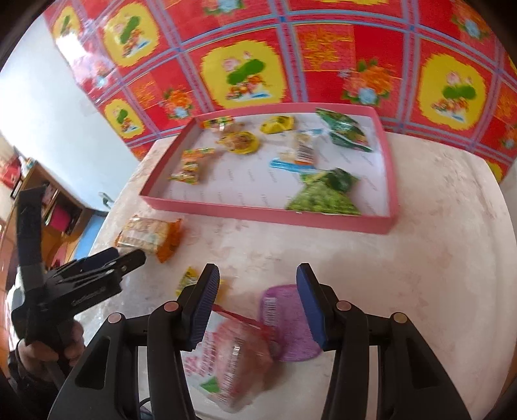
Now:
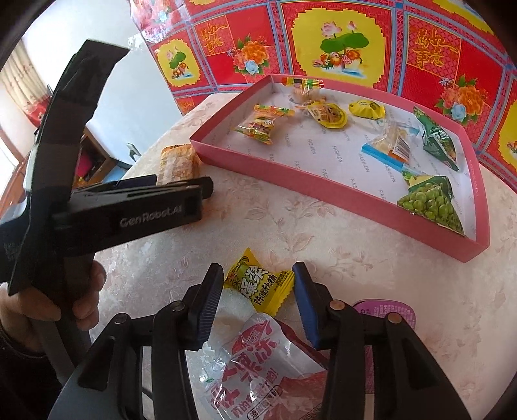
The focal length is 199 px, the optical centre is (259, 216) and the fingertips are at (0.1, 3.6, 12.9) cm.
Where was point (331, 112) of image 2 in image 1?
[242, 140]
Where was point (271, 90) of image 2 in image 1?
[199, 129]
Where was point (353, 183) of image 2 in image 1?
[262, 198]
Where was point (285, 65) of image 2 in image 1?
[205, 104]
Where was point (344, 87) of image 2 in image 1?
[256, 110]
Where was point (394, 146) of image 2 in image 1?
[295, 154]
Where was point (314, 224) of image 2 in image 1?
[234, 238]
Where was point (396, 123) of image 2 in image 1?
[299, 131]
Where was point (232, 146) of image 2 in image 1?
[173, 190]
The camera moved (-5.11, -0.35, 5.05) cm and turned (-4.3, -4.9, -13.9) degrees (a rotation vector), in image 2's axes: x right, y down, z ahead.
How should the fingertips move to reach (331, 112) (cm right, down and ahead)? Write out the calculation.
In image 1: (242, 140)
Lens distortion: too large to triangulate
Estimated depth ≈ 17.8 cm
Right of the camera ≈ 7.5 cm
Down from the camera ≈ -10.9 cm
Offset = (right, down, depth) − fingertips = (7.5, -10.9, 17.8) − (0.1, 3.6, 12.9) = (7.4, -14.5, 4.9) cm
Would closing now pinch that exact spot? no
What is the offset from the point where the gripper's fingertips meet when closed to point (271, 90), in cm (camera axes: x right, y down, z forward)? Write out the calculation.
In image 1: (199, 129)
Lens distortion: too large to triangulate
Estimated depth ≈ 25.3 cm
Right of the camera ≈ 1.9 cm
Down from the camera ≈ -18.8 cm
Offset = (right, down, depth) − fingertips = (1.9, -18.8, 25.3) − (0.1, 3.6, 12.9) = (1.8, -22.4, 12.4) cm
Would closing now pinch that exact spot? no
